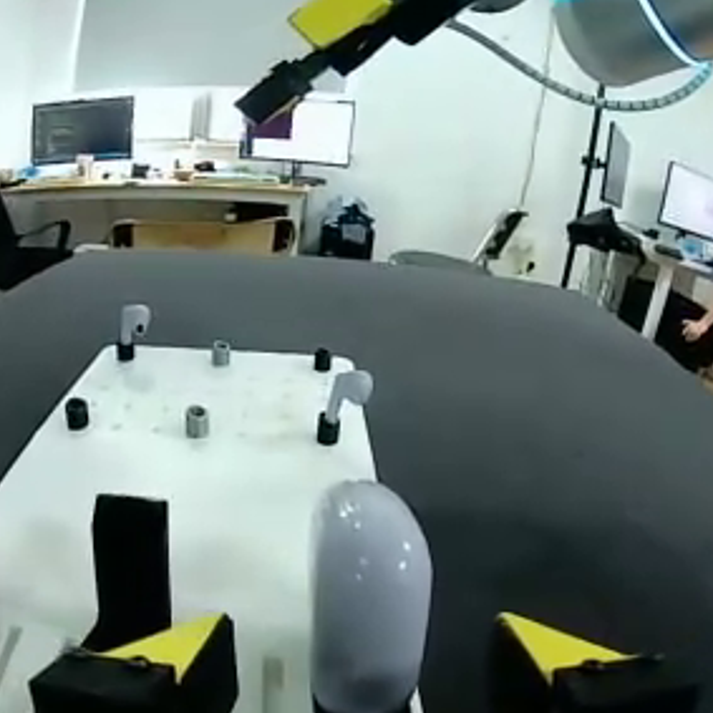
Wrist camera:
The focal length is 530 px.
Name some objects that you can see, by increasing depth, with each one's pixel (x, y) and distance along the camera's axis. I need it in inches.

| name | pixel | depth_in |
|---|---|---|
| computer monitor | [618, 144] | 76.3 |
| computer monitor | [64, 132] | 83.6 |
| computer monitor | [318, 132] | 85.7 |
| wooden desk | [91, 210] | 89.6 |

